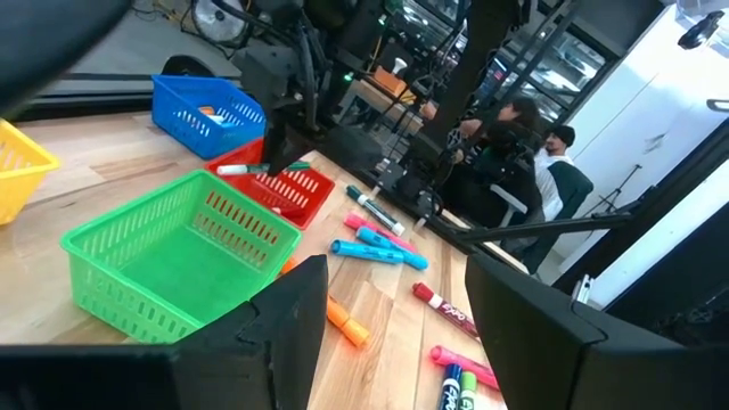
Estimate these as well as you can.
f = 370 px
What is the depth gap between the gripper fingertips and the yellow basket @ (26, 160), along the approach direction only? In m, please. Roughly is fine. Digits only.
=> 0.15
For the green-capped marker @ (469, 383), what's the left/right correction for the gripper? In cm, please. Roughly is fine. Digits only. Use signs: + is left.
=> -10
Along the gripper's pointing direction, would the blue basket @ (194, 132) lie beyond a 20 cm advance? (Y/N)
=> Y
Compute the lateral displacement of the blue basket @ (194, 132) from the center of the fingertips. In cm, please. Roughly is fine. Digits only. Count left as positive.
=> 22
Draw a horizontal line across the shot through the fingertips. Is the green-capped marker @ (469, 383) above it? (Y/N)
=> N
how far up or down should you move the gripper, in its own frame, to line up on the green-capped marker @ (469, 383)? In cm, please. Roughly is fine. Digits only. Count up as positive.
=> -24
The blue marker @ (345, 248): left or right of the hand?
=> left
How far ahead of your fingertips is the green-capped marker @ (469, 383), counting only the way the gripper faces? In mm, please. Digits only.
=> 200
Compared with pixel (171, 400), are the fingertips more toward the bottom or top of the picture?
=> top
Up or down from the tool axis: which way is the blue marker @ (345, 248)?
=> down
